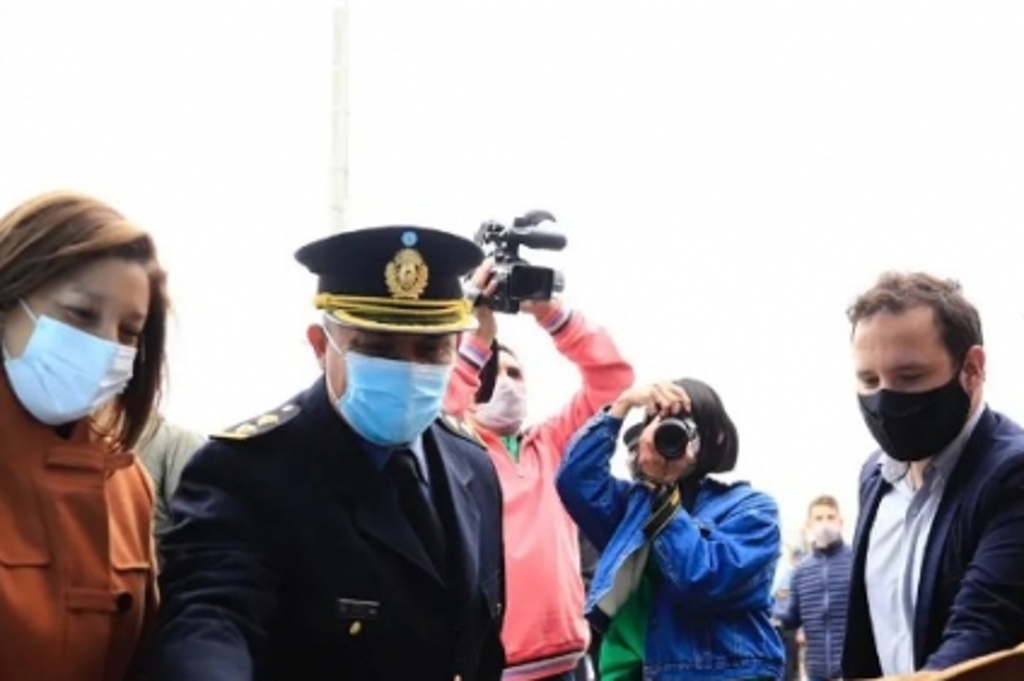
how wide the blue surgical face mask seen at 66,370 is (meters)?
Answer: 0.17 metres
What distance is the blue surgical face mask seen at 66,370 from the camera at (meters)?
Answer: 1.83 metres
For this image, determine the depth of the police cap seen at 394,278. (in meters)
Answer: 2.13 metres
